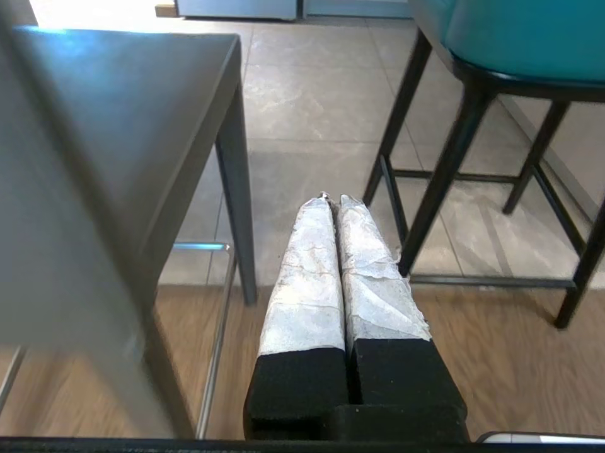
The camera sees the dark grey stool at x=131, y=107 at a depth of 36.6 cm.
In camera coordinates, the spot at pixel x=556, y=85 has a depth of 51.1 cm.
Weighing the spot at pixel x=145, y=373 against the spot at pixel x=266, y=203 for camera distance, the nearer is the spot at pixel x=145, y=373.
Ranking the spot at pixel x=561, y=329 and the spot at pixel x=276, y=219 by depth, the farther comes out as the spot at pixel x=276, y=219.
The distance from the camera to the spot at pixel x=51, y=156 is 15.2 cm.
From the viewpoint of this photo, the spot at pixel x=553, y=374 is 82.8 cm away.
